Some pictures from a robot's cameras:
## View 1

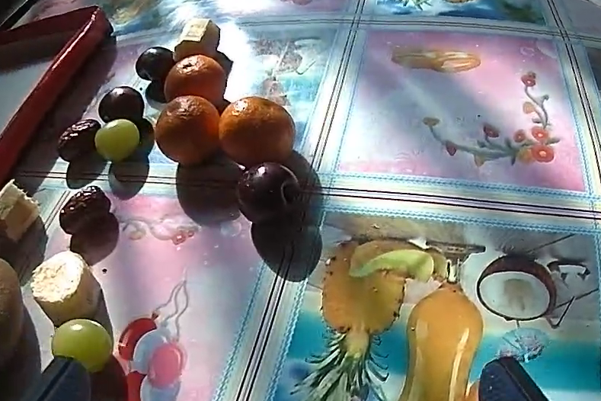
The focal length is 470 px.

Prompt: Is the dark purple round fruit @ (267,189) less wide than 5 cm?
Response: Yes

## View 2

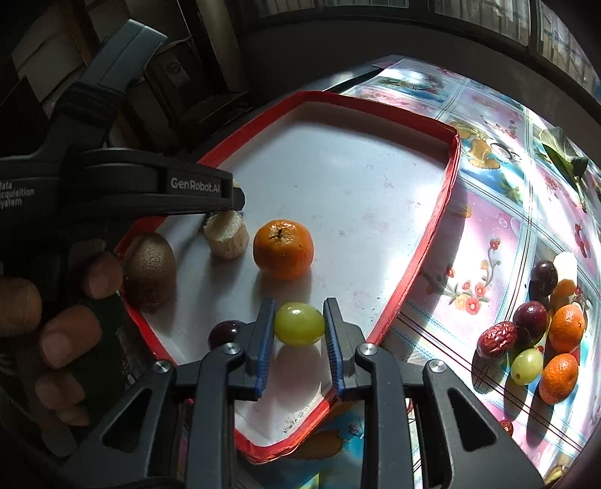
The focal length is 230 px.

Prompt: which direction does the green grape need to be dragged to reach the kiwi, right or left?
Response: left

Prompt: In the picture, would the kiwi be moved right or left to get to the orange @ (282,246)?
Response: right

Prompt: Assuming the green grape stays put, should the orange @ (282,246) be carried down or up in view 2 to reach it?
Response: down

